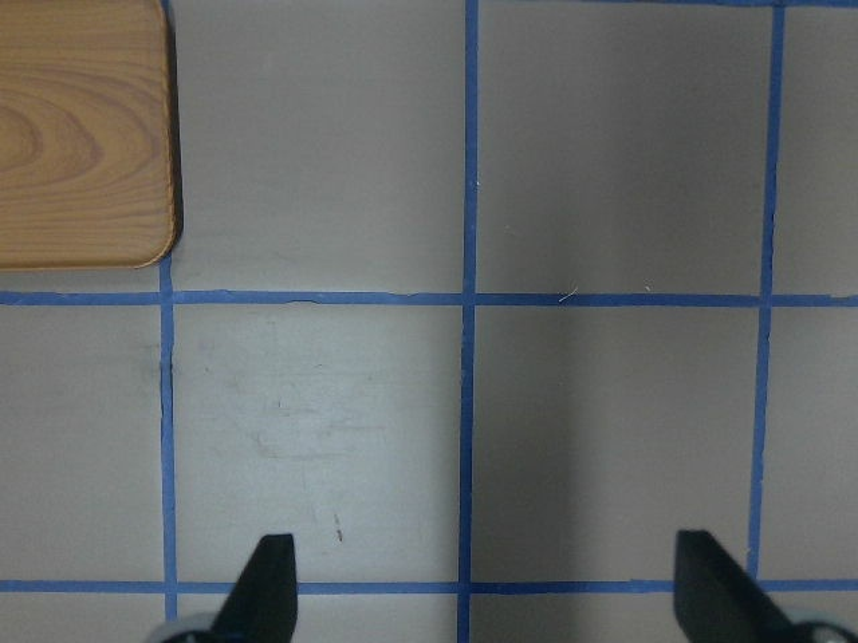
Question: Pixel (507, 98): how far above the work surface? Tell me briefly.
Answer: It's 0.000 m up.

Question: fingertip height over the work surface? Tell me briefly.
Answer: I'd estimate 0.343 m.

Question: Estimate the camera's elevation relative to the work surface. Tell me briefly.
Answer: It's 0.499 m up.

